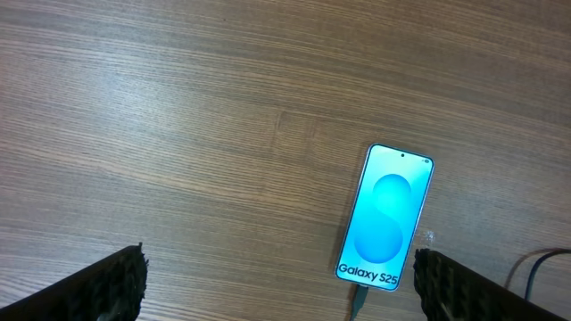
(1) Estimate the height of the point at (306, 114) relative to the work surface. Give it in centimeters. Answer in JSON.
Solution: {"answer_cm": 0.0}
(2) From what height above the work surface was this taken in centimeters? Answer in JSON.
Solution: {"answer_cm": 29.8}
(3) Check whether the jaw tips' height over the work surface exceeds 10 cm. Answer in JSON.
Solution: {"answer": true}
